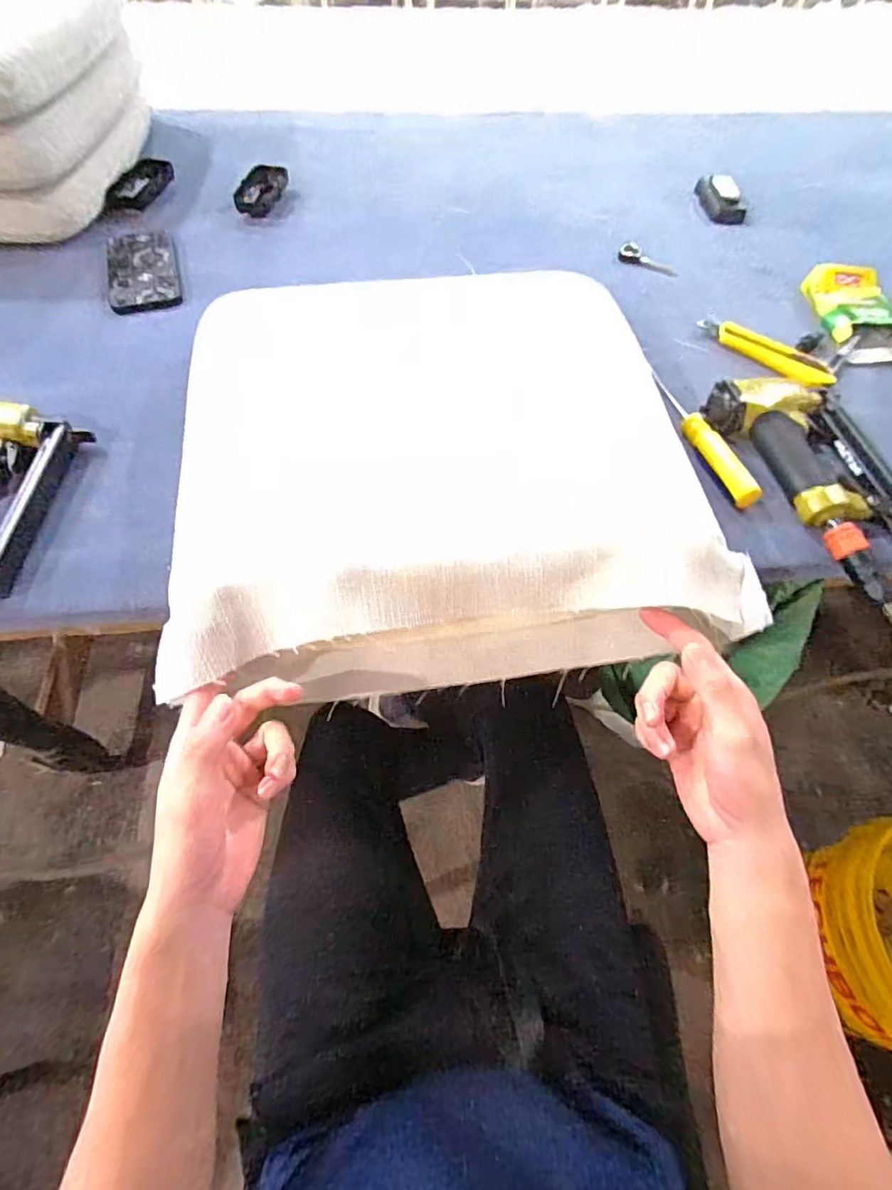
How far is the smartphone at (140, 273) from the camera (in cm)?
68.0
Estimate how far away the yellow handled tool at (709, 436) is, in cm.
55.1
